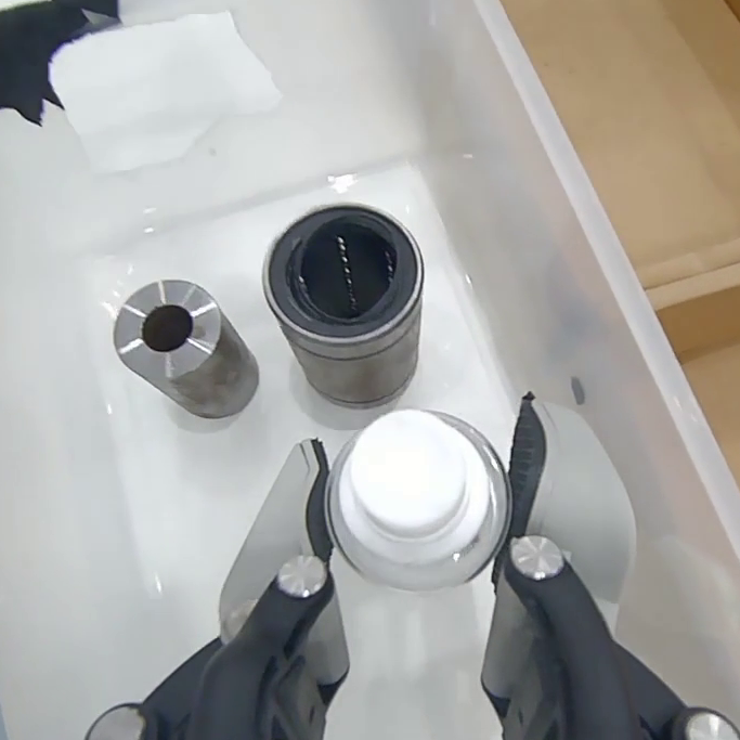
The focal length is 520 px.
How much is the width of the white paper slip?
~46 millimeters.
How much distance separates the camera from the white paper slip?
~188 millimeters.
